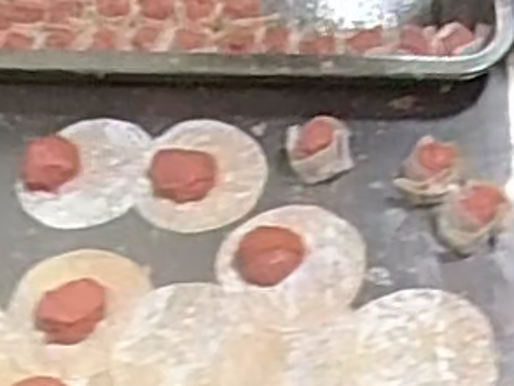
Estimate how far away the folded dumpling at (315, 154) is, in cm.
63.9
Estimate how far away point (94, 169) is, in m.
0.646
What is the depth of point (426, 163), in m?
0.609
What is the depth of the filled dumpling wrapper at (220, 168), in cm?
65.3
